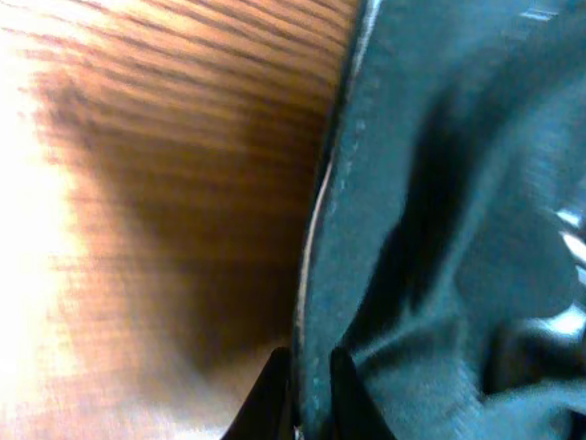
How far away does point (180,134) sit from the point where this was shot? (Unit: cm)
Maybe 7.3 cm.
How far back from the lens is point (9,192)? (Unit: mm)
It's about 65 mm away.
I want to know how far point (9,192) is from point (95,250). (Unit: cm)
Around 1.6 cm, point to point.
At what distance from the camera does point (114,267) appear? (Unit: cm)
Roughly 7.8 cm.
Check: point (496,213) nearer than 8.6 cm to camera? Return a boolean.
false
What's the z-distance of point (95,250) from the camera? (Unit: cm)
I'd say 7.5 cm.
